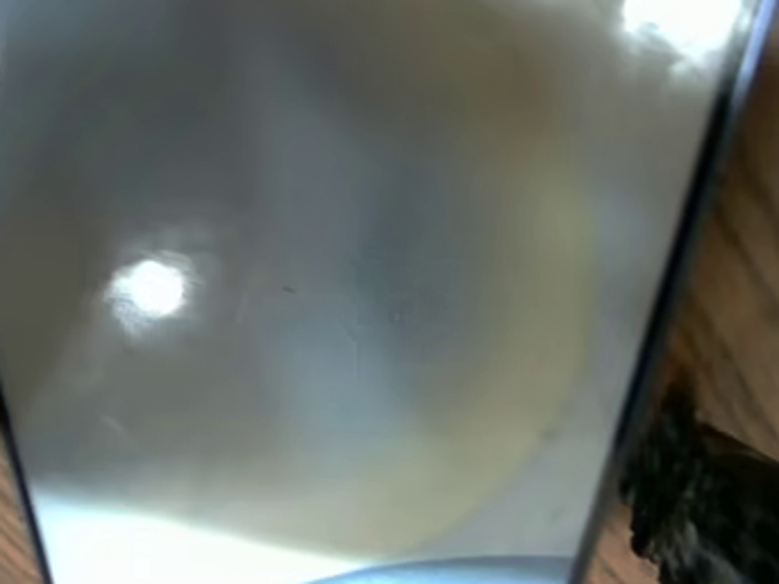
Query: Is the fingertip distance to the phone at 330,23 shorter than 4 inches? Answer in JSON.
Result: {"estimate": true}
